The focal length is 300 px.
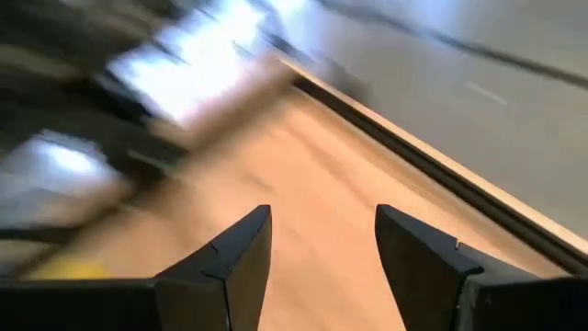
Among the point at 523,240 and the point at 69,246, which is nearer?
the point at 523,240

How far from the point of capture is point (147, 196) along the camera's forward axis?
1.945ft

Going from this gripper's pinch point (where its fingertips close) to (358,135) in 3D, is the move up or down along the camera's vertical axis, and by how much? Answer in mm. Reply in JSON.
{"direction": "up", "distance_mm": 70}

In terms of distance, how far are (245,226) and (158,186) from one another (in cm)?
58.0

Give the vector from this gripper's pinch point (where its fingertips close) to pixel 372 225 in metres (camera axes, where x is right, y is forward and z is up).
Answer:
(0.090, 0.298, -0.064)

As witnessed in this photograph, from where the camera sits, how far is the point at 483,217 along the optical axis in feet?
1.204

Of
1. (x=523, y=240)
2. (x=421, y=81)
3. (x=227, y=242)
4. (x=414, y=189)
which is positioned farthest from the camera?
(x=421, y=81)

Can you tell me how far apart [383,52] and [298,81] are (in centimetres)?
159.9

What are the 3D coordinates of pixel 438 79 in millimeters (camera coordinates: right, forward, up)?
(800, 1699, 492)

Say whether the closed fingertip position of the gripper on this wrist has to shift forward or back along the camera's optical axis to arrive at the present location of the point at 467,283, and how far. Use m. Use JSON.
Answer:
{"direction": "back", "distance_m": 0.052}

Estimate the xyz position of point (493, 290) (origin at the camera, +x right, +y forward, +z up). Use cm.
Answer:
(3.3, 5.0, -2.1)

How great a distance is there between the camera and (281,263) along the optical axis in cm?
41.6

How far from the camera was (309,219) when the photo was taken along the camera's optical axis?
0.446 m

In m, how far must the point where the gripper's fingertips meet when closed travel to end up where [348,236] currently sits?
0.315

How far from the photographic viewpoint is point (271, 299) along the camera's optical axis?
389 mm

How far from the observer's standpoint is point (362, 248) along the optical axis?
1.289 feet

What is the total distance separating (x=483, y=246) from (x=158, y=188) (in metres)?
0.561

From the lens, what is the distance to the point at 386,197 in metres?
0.427

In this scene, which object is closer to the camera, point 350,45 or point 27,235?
point 27,235

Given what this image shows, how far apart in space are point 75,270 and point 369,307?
0.510 meters

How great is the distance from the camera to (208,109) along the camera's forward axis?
2.271 ft

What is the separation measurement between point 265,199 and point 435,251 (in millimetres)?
437

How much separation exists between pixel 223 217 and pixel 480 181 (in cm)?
38.6

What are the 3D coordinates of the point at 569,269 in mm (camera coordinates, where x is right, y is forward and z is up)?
(280, 306, -109)

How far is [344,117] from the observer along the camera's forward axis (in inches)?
21.46

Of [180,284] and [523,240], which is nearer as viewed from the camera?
[180,284]

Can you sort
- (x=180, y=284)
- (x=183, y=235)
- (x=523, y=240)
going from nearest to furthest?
(x=180, y=284) → (x=523, y=240) → (x=183, y=235)
